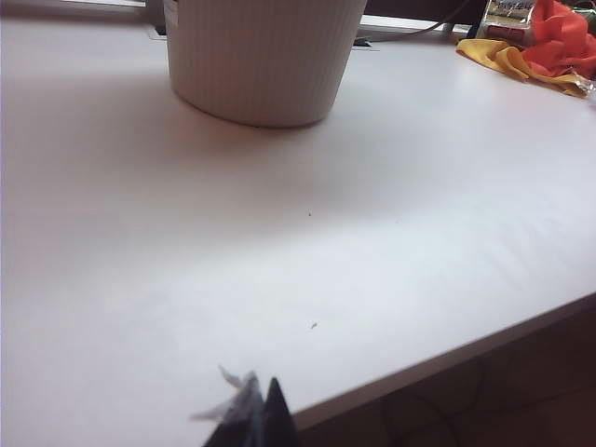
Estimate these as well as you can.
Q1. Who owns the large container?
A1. I can't tell from the photo who owns it.

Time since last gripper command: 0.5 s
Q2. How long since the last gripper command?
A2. It has been 0.5 s since the last gripper command.

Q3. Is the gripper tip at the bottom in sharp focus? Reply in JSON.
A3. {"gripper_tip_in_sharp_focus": false}

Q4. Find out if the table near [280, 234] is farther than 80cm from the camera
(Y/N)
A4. N.

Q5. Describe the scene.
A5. A mostly bare white surface fills the view, with a large beige container standing near the back. Red and yellow cloth-like items are bunched up at the far right. The tip of a gripper shows at the bottom, and the area beyond the surface's edge is dark.

